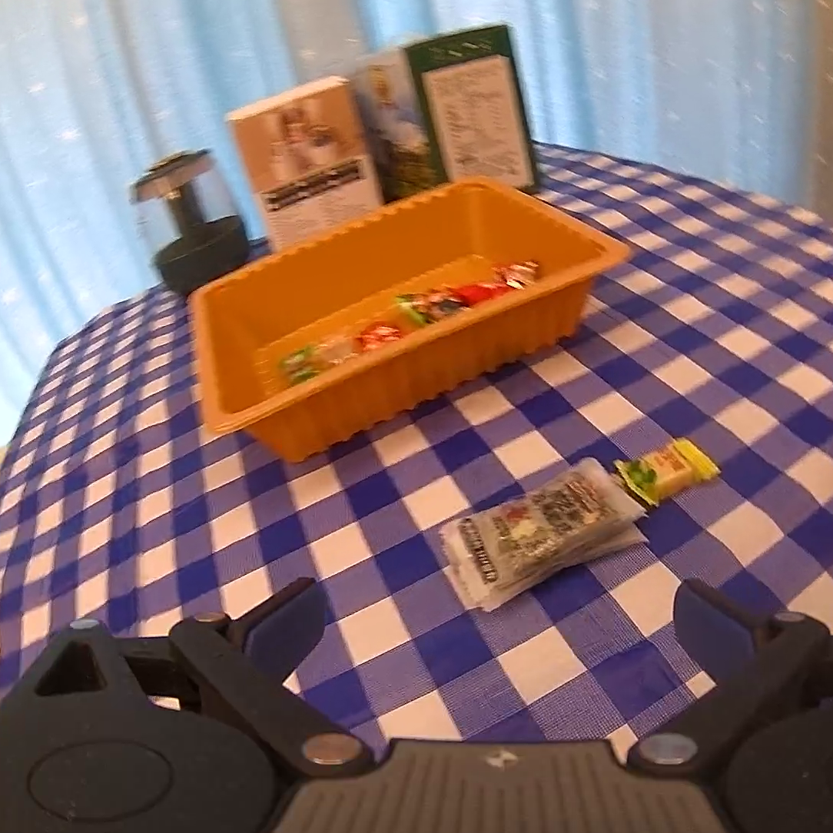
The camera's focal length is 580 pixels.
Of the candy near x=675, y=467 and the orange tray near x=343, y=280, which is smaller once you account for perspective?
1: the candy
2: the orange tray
1: the candy
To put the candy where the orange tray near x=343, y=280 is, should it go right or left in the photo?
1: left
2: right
1: left
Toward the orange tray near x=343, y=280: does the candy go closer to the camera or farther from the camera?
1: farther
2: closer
1: farther
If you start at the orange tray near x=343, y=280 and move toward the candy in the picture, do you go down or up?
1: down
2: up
1: down
